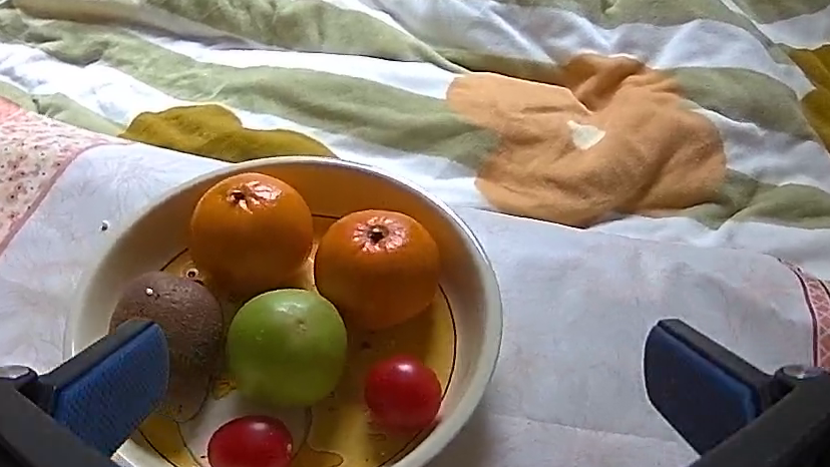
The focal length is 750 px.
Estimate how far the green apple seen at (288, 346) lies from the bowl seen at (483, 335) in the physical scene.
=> Around 8.5 centimetres, point to point.
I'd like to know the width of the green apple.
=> Maybe 5.2 centimetres.
